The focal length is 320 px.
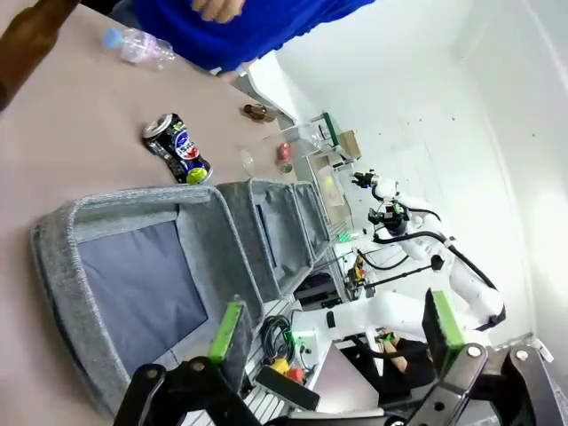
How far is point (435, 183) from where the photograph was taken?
3.517 m

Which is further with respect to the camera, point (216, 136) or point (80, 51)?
point (216, 136)

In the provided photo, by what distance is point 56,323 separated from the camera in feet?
0.783

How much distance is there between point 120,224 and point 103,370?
19.4cm

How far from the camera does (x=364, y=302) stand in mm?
1016

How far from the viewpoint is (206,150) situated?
0.653m

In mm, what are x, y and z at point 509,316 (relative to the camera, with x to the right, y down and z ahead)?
(2852, 1244, 3237)

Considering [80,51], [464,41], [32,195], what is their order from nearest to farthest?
[32,195]
[80,51]
[464,41]

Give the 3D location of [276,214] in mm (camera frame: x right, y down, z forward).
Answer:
(-19, -9, 822)

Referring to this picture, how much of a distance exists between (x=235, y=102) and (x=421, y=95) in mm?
3330

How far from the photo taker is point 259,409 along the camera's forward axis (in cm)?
73.5

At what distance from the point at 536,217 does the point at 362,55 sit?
2637 millimetres

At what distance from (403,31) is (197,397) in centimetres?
358.2

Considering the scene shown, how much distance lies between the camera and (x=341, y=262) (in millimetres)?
2249

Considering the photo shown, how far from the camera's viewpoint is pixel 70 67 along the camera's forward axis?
342 mm

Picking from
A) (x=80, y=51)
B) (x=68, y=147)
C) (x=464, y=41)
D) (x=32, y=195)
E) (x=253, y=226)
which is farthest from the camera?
(x=464, y=41)

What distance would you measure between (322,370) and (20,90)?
1.188 meters

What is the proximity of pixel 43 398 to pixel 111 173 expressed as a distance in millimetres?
291

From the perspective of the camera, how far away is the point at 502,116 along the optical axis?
2.845 metres

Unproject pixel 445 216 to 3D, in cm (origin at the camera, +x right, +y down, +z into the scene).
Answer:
(191.0, -1.1, 350.5)

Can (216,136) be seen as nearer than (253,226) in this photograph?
No

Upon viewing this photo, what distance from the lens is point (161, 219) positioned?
17.36 inches
